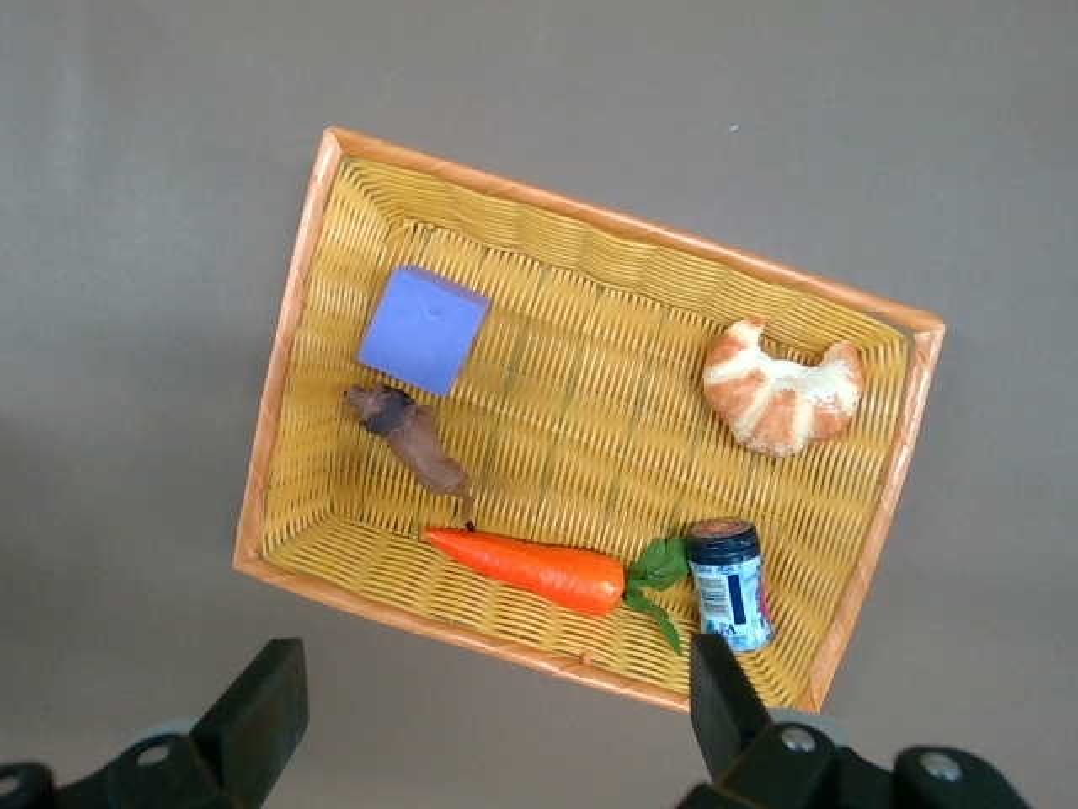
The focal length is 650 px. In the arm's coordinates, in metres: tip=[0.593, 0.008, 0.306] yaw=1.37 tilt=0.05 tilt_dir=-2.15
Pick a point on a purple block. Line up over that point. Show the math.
Purple block: at (425, 327)
Where the gripper would land: (545, 450)
Error right in the picture ≈ -0.069 m
Error up in the picture ≈ 0.086 m
Picture right, in the arm's axes = (cos(yaw), sin(yaw)) = (cos(1.37), sin(1.37)) = (0.199, 0.980)
Picture up, in the arm's axes = (-sin(yaw), cos(yaw)) = (-0.980, 0.199)
Move = error right * picture right + error up * picture up = -0.069 * (0.199, 0.980) + 0.086 * (-0.980, 0.199) = (-0.098, -0.051) m
Target = tip + move = (0.593, 0.008) + (-0.098, -0.051) = (0.495, -0.043) m
Distance to move = sqrt((-0.098)^2 + (-0.051)^2) = 0.110 m
Already lined up (within 0.02 m)? 0.110 >= 0.02, so no
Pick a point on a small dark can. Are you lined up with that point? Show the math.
Small dark can: at (725, 546)
Where the gripper would land: (545, 450)
Error right in the picture ≈ 0.118 m
Error up in the picture ≈ -0.058 m
Picture right, in the arm's axes = (cos(yaw), sin(yaw)) = (cos(1.37), sin(1.37)) = (0.199, 0.980)
Picture up, in the arm's axes = (-sin(yaw), cos(yaw)) = (-0.980, 0.199)
Move = error right * picture right + error up * picture up = 0.118 * (0.199, 0.980) + (-0.058) * (-0.980, 0.199) = (0.080, 0.104) m
Target = tip + move = (0.593, 0.008) + (0.080, 0.104) = (0.673, 0.112) m
Distance to move = sqrt(0.080^2 + 0.104^2) = 0.131 m
Lined up (within 0.02 m)? 0.131 >= 0.02, so no
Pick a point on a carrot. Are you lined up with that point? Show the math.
Carrot: at (585, 582)
Where the gripper would land: (545, 450)
Error right in the picture ≈ 0.026 m
Error up in the picture ≈ -0.084 m
Picture right, in the arm's axes = (cos(yaw), sin(yaw)) = (cos(1.37), sin(1.37)) = (0.199, 0.980)
Picture up, in the arm's axes = (-sin(yaw), cos(yaw)) = (-0.980, 0.199)
Move = error right * picture right + error up * picture up = 0.026 * (0.199, 0.980) + (-0.084) * (-0.980, 0.199) = (0.087, 0.009) m
Target = tip + move = (0.593, 0.008) + (0.087, 0.009) = (0.680, 0.017) m
Distance to move = sqrt(0.087^2 + 0.009^2) = 0.087 m
Lined up (within 0.02 m)? 0.087 >= 0.02, so no
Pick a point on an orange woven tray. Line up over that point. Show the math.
Orange woven tray: at (585, 437)
Where the gripper would land: (545, 450)
Error right in the picture ≈ 0.028 m
Error up in the picture ≈ 0.009 m
Picture right, in the arm's axes = (cos(yaw), sin(yaw)) = (cos(1.37), sin(1.37)) = (0.199, 0.980)
Picture up, in the arm's axes = (-sin(yaw), cos(yaw)) = (-0.980, 0.199)
Move = error right * picture right + error up * picture up = 0.028 * (0.199, 0.980) + 0.009 * (-0.980, 0.199) = (-0.003, 0.029) m
Target = tip + move = (0.593, 0.008) + (-0.003, 0.029) = (0.590, 0.037) m
Distance to move = sqrt((-0.003)^2 + 0.029^2) = 0.029 m
Already lined up (within 0.02 m)? 0.029 >= 0.02, so no
